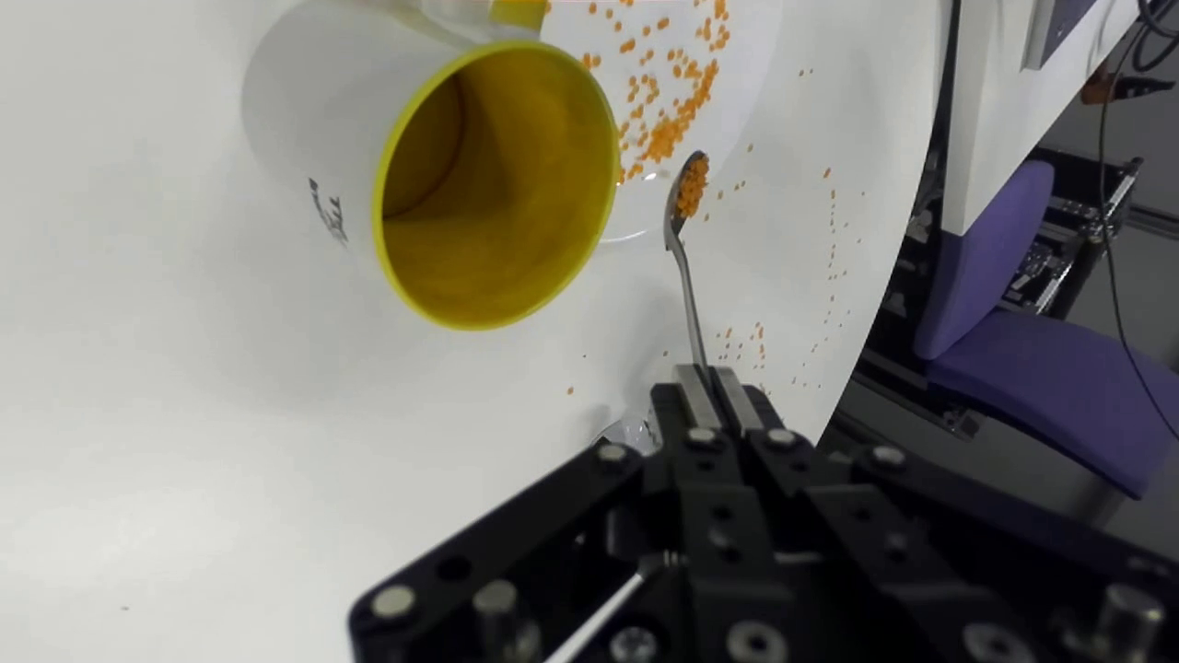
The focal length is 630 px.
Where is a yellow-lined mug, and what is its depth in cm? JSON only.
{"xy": [442, 175], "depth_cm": 25.1}
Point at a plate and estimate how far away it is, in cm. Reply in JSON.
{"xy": [748, 73], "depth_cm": 35.1}
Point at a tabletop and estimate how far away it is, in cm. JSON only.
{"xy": [183, 388], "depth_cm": 23.6}
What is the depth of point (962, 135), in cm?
59.9
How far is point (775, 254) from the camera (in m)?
0.50
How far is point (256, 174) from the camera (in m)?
0.22
